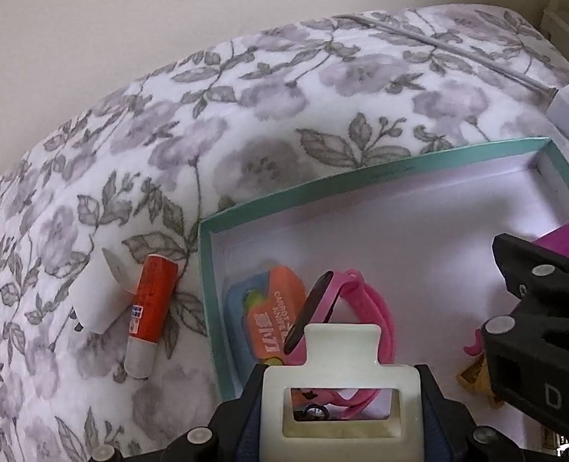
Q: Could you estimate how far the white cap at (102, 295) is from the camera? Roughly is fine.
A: 19 centimetres
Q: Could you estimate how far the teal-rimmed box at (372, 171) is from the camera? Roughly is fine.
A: 18 centimetres
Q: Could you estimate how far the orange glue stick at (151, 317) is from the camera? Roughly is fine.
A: 18 centimetres
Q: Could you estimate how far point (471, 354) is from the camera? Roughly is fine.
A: 13 centimetres
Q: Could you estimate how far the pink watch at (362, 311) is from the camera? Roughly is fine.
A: 16 centimetres
